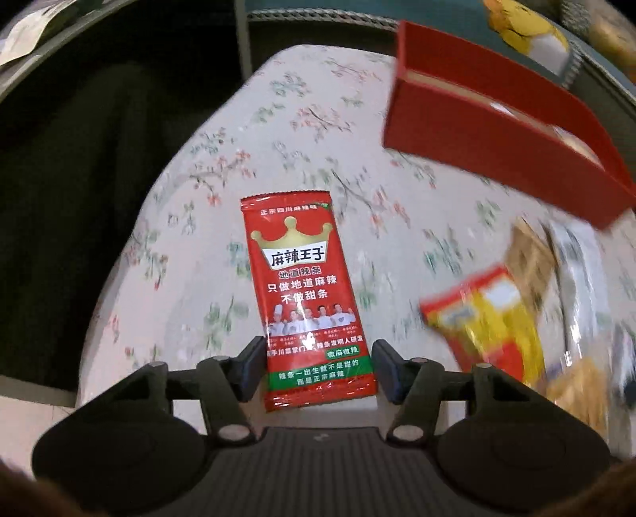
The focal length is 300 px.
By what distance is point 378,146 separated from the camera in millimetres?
227

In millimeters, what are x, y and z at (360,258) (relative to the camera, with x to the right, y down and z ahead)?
(25, -11, 186)

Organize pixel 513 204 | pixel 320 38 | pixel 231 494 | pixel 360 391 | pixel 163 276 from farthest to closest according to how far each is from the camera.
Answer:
pixel 320 38
pixel 513 204
pixel 163 276
pixel 360 391
pixel 231 494

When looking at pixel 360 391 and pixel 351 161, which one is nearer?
pixel 360 391

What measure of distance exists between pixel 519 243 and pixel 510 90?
0.248 m

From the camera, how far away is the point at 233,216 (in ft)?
0.635

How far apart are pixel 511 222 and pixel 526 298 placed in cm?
7.1

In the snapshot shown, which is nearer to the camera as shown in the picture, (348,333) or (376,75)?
(348,333)

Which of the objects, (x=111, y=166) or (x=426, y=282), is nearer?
(x=426, y=282)

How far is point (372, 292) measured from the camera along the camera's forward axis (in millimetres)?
178

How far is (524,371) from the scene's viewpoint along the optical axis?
140 millimetres

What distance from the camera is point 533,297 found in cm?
17.2

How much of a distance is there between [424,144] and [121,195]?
1.143ft

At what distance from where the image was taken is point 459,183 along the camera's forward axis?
217 millimetres

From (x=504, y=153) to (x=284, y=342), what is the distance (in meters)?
0.218

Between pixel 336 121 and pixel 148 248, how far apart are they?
187mm

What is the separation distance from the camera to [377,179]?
213mm

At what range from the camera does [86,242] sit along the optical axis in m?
0.248

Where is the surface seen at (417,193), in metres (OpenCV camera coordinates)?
(0.073, -0.062, 0.209)

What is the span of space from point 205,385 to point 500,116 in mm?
237

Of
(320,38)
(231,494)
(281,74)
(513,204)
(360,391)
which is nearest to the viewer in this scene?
(231,494)

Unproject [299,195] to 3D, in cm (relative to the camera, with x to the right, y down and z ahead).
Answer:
(-1.3, -5.0, 17.9)

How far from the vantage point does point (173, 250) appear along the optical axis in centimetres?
18.0
